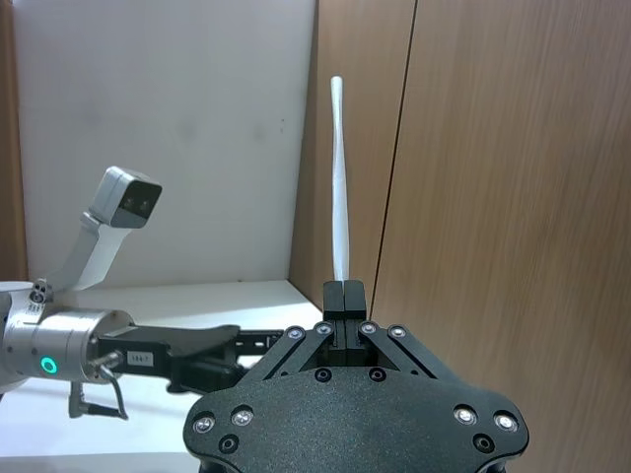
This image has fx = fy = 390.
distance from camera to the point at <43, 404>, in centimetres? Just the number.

47

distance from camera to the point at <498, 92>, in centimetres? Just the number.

42

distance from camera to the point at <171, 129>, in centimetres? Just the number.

77

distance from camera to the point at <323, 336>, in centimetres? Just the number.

15

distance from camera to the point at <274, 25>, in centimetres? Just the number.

79

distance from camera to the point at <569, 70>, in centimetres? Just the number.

35

